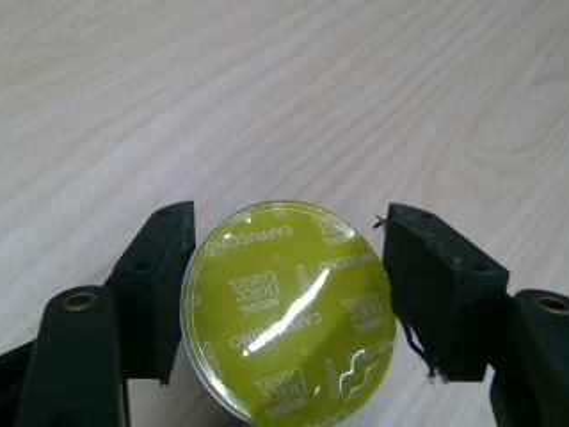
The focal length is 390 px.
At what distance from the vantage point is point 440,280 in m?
0.077

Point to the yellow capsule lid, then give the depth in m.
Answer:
(290, 308), 0.077 m

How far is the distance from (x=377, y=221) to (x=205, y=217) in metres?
0.070

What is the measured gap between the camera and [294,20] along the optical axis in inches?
8.33

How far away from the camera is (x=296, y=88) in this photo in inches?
7.37

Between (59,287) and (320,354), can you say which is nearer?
(320,354)

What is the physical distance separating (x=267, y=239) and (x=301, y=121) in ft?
0.352

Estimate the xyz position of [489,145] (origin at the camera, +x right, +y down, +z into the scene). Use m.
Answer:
(0.103, -0.035, 0.201)

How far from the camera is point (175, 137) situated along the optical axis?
0.515 feet

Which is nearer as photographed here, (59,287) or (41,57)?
(59,287)

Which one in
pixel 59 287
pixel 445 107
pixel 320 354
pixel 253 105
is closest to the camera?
pixel 320 354

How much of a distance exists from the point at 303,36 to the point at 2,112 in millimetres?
147

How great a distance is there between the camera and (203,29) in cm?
19.2

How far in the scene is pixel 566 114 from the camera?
229mm

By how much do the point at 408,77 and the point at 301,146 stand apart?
0.084m

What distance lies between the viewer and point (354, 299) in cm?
8.1

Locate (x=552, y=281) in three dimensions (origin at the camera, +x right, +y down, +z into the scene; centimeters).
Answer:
(11.2, 2.9, 16.9)

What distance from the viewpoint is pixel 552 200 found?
0.193 metres
